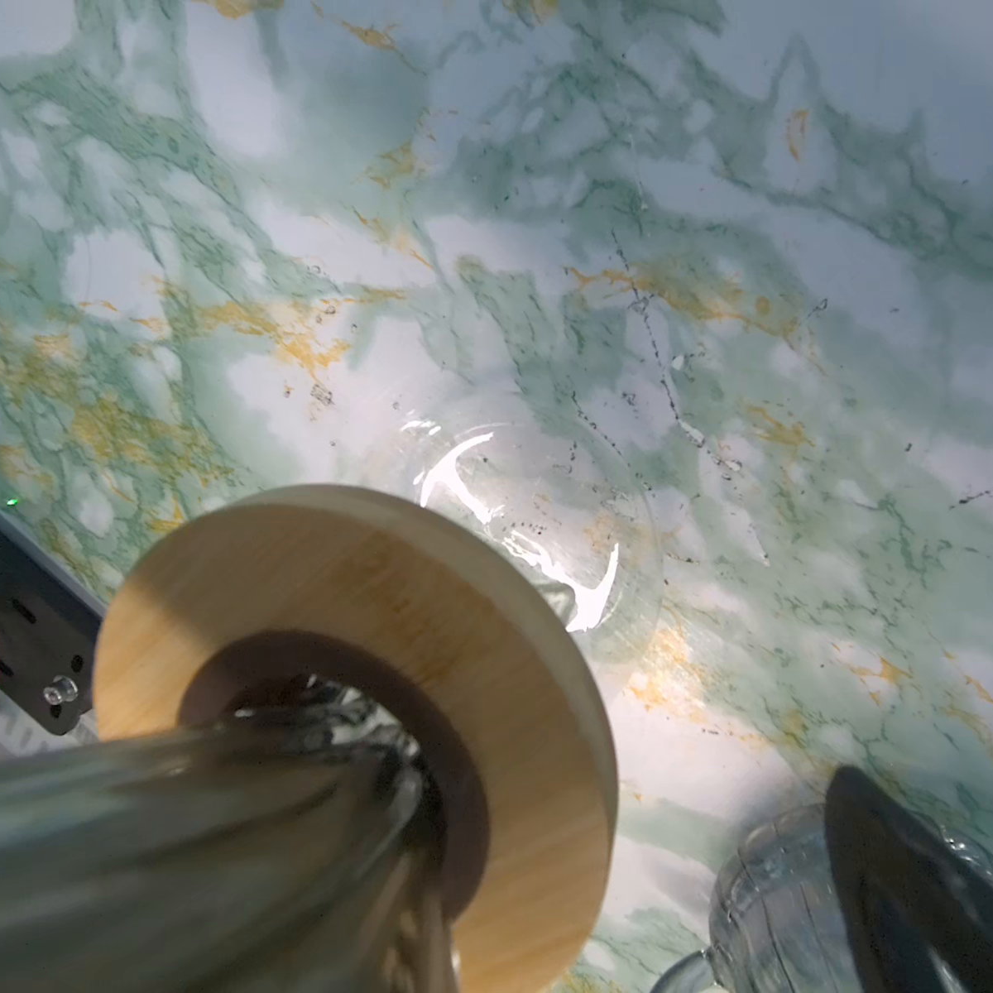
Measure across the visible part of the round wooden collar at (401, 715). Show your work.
Real span ≈ 8.9 cm
Opposite edges: (157, 543), (608, 862)
Span in pixels = √((608 - 157)² + (862 - 543)²) = 552 px
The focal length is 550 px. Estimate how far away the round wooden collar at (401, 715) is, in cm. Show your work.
Depth = focal length · real span / span in pixels = 550 · 8.9 / 552 = 8.9 cm
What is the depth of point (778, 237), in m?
0.169
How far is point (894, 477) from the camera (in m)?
0.178
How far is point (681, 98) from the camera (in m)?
0.165
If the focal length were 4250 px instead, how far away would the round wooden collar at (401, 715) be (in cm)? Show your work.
Depth = focal length · real span / span in pixels = 4250 · 8.9 / 552 = 68.5 cm
